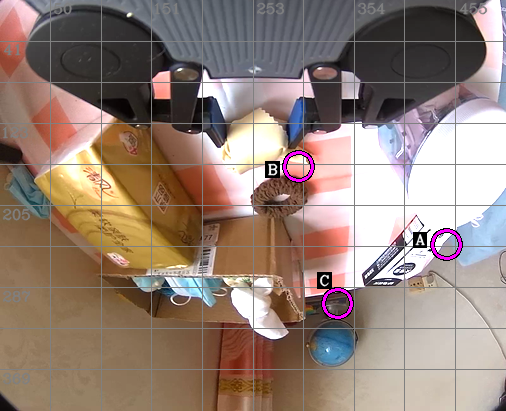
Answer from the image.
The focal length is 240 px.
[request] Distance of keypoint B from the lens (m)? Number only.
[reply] 0.187
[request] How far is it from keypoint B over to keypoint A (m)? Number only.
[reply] 1.384
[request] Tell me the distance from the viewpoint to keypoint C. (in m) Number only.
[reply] 0.907
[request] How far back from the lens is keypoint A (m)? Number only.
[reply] 1.015
